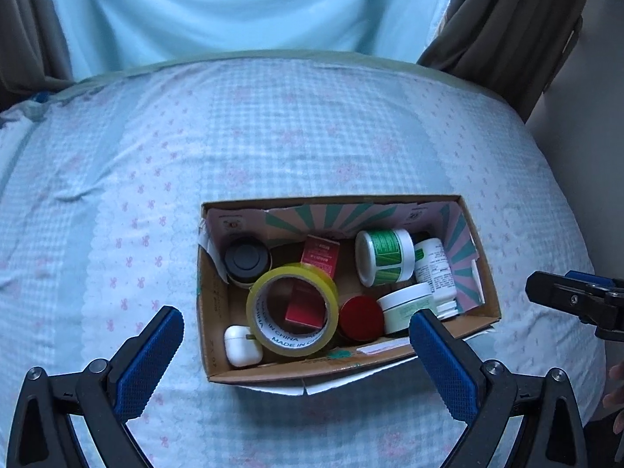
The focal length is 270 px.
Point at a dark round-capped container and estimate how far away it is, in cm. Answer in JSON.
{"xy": [245, 261], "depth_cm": 29.0}
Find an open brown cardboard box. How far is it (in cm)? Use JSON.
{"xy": [483, 311], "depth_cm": 25.8}
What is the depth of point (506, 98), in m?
0.688
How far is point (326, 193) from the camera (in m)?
0.394
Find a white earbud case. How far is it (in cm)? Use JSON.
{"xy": [243, 346], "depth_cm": 24.8}
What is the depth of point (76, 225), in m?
0.332
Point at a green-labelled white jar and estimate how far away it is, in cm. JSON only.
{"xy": [385, 257], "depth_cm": 28.8}
